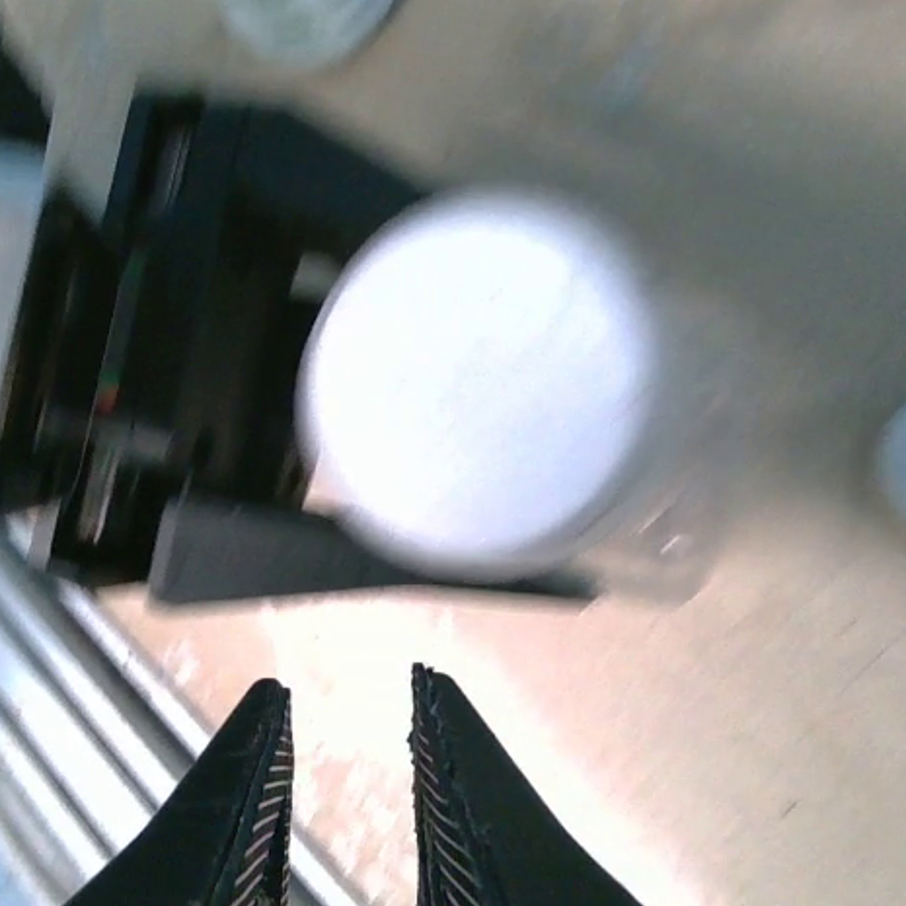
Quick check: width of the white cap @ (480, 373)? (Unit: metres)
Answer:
Around 0.037 metres across.
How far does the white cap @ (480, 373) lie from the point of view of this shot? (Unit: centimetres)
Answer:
It's about 7.8 centimetres away.
